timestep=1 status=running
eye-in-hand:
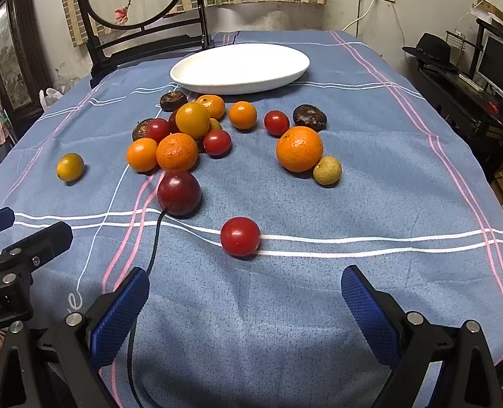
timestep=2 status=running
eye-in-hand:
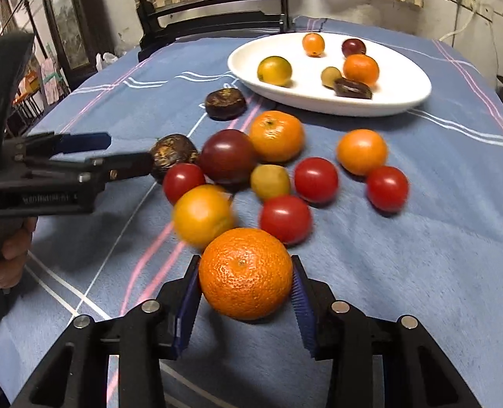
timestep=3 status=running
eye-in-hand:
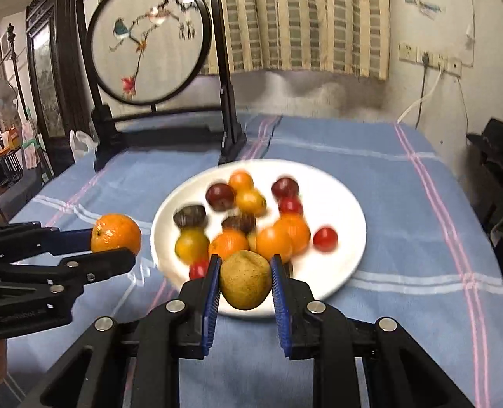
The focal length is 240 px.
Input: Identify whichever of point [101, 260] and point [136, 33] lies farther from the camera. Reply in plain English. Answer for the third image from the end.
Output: I'd go with point [136, 33].
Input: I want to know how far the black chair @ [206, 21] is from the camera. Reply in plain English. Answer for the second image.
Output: Looks like 41.5 cm.
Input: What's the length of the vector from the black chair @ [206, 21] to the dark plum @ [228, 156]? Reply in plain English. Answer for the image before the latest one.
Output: I'd say 47.0 cm.
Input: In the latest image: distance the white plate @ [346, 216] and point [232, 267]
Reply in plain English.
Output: About 21.7 cm.
